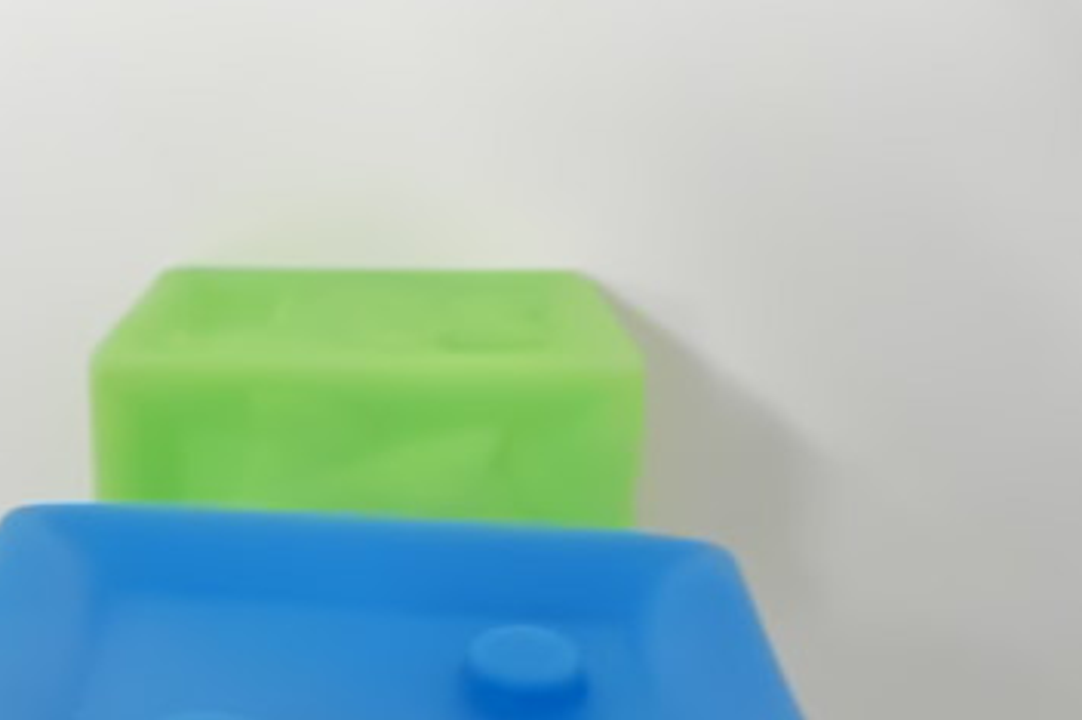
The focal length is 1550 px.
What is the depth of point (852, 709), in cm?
21.2
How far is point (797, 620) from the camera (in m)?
0.21
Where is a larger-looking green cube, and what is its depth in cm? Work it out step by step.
Location: (336, 392)
Opposite edges: (93, 394), (640, 399)
Span in the image = sqrt((640 - 93)^2 + (399 - 394)^2) = 547 px
Physical span ≈ 5.3 cm
Distance from the camera = focal length * physical span / span in the image = 1550 * 5.3 / 547 = 15.0 cm
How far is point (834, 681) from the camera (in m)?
0.21
